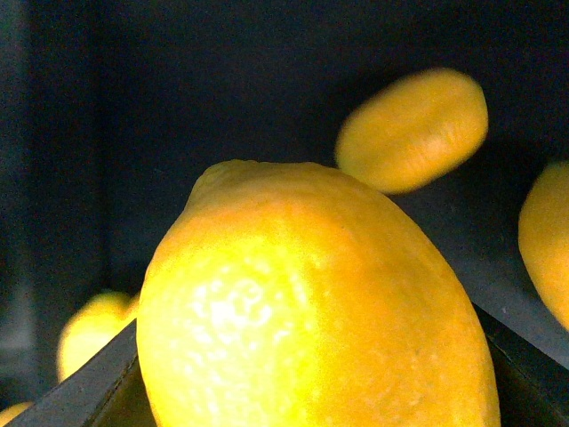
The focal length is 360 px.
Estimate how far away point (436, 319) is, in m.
0.060
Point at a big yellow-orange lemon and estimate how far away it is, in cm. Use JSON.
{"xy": [300, 306], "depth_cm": 5.6}
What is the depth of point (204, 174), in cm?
9.6
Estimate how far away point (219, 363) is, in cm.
5.7
